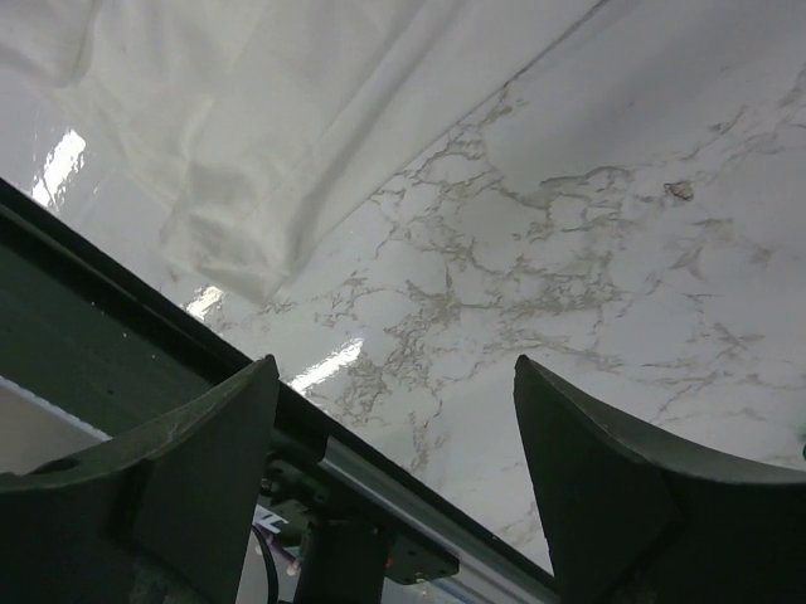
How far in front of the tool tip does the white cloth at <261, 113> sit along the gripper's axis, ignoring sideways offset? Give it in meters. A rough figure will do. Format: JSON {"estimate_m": 0.10}
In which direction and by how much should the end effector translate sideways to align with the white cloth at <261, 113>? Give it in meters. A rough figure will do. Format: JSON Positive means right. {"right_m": -0.05}
